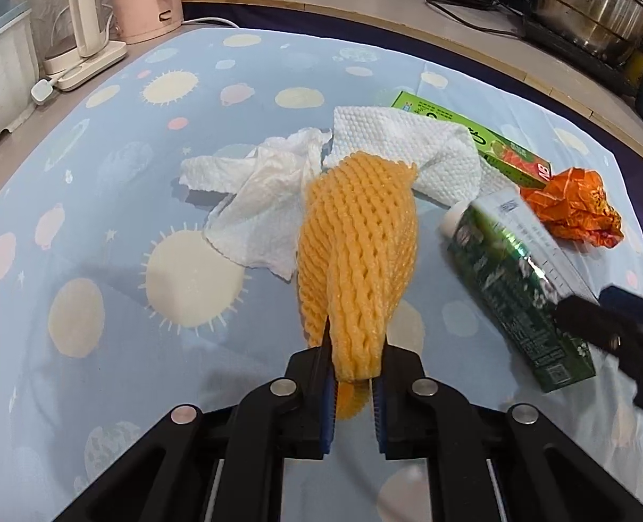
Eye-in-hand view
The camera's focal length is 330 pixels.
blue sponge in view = no
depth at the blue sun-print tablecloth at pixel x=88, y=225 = 7.5 inches
